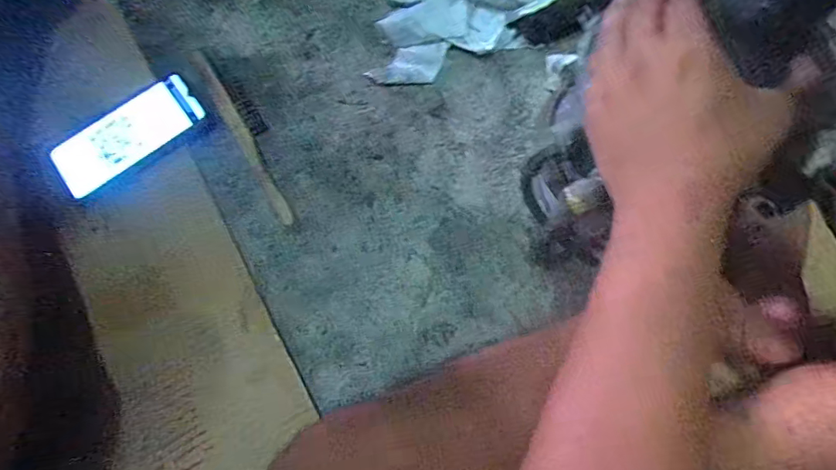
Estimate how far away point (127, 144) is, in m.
0.495
